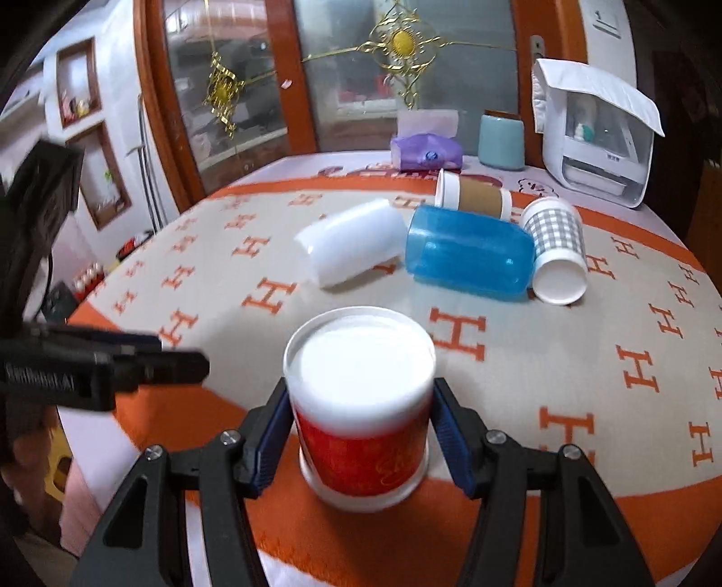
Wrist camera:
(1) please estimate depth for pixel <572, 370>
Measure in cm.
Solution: 15.5 centimetres
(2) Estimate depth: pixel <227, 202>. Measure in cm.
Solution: 51.1 centimetres
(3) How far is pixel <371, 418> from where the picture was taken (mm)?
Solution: 80 millimetres
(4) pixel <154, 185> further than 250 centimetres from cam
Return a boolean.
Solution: False
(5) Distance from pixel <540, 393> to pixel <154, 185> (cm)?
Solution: 165.1 centimetres
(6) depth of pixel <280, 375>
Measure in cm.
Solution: 18.7 centimetres
